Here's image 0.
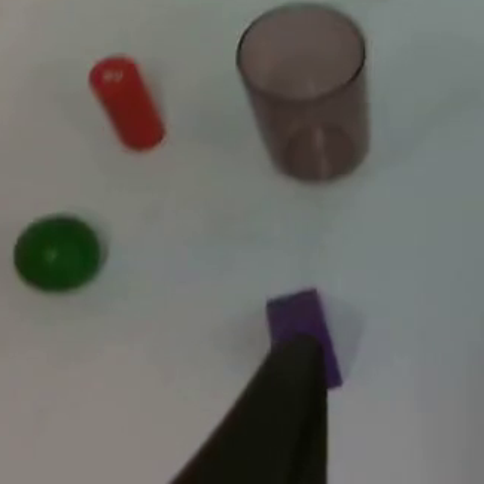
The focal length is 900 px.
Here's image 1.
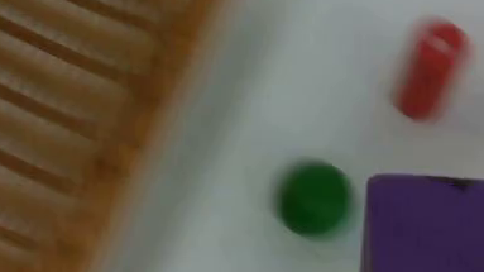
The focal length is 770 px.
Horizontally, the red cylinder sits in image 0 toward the left.
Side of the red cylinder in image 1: right.
